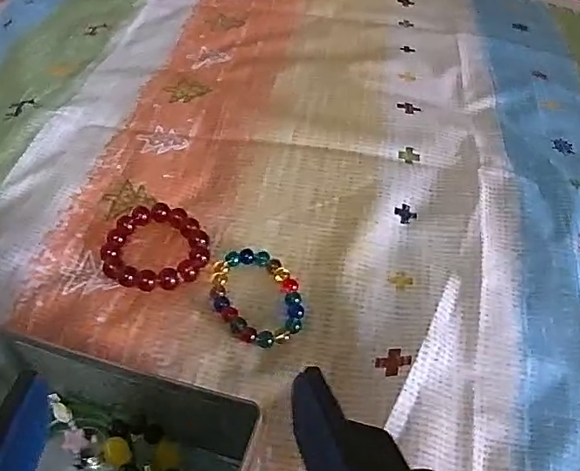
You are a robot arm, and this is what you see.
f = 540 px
[request] I'd like the distance from the camera to pixel (558, 302).
[reply] ~12.2 inches
[request] Is pixel (255, 323) nearer to the point the photo was taken from than pixel (215, 398)?
[reply] no
[request] Find which of pixel (103, 367) and pixel (382, 39) lies farther from the camera.
[reply] pixel (382, 39)
[request] Estimate how far from the lens pixel (136, 403) is.
[reply] ~8.7 inches
